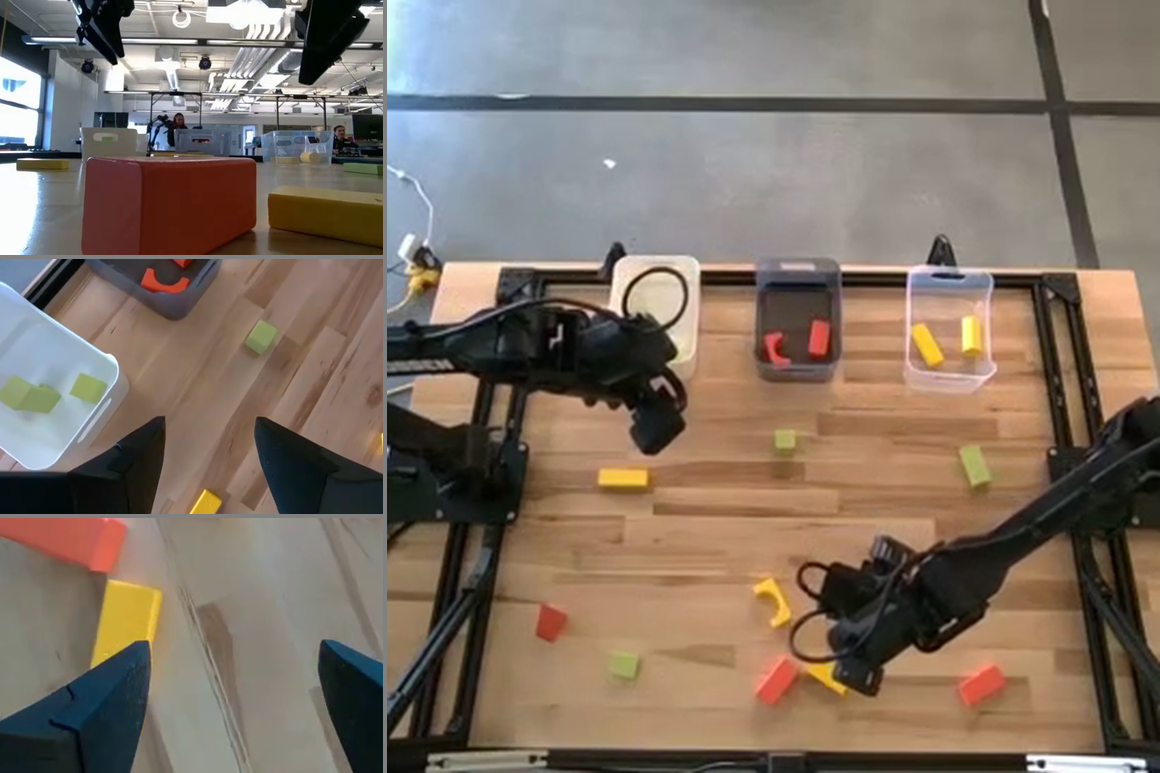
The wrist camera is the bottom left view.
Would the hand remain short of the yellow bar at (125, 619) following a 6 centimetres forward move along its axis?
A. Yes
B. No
A
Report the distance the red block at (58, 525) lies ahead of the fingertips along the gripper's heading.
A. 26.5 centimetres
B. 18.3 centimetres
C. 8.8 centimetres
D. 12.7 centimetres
C
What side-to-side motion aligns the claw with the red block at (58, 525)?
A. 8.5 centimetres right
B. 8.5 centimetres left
B
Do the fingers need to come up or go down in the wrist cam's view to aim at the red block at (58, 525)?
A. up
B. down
A
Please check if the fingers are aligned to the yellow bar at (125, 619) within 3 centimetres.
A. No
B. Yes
A
